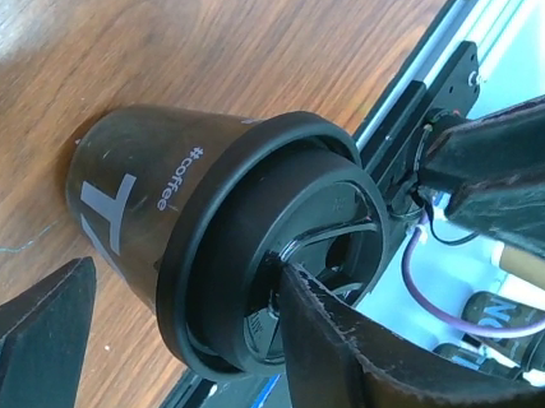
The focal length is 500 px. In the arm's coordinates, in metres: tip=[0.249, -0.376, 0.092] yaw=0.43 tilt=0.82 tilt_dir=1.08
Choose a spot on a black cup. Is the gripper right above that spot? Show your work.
Black cup: at (195, 202)
Spot straight below the gripper: (183, 265)
Error right in the image ≈ -0.003 m
Error up in the image ≈ 0.025 m
Image right, in the arm's axes = (cos(yaw), sin(yaw)) = (cos(0.43), sin(0.43)) = (0.909, 0.417)
Image up, in the arm's axes = (-sin(yaw), cos(yaw)) = (-0.417, 0.909)
Move = error right · image right + error up · image up = -0.003 · (0.909, 0.417) + 0.025 · (-0.417, 0.909) = (-0.013, 0.021) m
Target = tip + move = (0.249, -0.376) + (-0.013, 0.021) = (0.236, -0.355) m
Distance to move = √((-0.013)² + 0.021²) = 0.025 m
Lined up (within 0.02 m)? 0.025 ≥ 0.02, so no
